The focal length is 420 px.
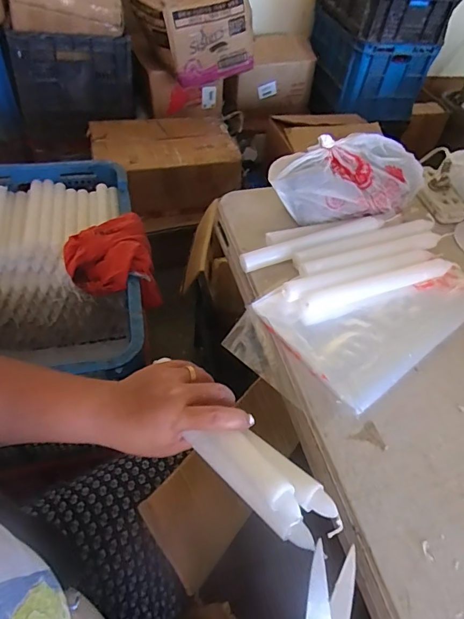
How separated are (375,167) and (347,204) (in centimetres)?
6.5

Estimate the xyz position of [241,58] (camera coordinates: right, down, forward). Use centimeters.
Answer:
(3.5, -87.0, 147.0)

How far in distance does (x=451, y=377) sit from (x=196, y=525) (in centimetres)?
33.1

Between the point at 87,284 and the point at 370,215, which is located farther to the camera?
the point at 87,284

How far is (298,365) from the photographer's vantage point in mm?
426

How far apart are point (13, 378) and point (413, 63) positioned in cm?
202.0

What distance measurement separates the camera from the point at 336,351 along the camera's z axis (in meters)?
0.43

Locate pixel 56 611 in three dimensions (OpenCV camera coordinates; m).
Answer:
(-0.102, 0.175, 0.246)

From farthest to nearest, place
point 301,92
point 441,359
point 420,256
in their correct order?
point 301,92 → point 420,256 → point 441,359

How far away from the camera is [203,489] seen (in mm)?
512

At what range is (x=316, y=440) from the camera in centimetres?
38.6

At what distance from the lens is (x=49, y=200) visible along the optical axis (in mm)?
910

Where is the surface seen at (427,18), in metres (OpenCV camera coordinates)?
(0.771, -1.147, 1.666)

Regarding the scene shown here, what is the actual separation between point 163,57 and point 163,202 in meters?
0.52

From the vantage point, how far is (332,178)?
53.5 centimetres

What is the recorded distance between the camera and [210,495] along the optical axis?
0.52 m

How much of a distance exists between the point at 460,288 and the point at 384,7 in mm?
1599

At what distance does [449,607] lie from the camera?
11.97 inches

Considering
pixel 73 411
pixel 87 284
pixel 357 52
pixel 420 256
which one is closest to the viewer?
pixel 73 411

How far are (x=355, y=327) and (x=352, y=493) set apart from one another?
0.560 ft

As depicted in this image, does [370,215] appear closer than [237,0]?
Yes

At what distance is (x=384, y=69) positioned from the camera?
68.24 inches

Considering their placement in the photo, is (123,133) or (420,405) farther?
(123,133)
